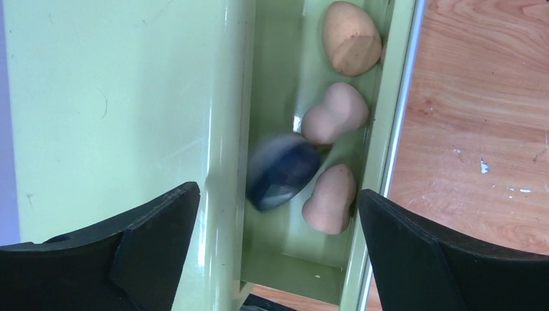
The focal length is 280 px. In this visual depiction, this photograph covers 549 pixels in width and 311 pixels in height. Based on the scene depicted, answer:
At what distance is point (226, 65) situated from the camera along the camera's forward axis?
14.6 centimetres

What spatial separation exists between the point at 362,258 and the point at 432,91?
19.3 centimetres

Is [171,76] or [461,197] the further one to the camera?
[461,197]

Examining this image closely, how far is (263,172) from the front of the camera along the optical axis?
0.655ft

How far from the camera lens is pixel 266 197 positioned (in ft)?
0.659

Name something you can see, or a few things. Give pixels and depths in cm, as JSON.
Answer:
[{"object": "round black-silver compact", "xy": [281, 172], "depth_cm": 19.7}]

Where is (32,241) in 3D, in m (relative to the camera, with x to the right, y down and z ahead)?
(-0.163, 0.055, 0.182)

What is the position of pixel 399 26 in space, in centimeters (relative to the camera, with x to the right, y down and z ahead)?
(7.1, -7.8, 16.4)

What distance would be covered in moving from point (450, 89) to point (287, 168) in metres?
0.199

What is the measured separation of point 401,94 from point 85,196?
8.05 inches

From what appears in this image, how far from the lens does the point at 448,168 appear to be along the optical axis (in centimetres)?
28.7

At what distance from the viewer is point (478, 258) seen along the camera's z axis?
61 mm

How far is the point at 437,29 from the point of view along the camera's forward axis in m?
0.274

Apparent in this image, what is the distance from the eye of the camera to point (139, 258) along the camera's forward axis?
0.089m

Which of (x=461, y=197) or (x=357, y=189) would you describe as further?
(x=461, y=197)

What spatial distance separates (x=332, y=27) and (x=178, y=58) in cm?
11.0

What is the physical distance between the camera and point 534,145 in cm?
26.3

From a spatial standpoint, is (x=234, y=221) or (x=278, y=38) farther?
(x=278, y=38)
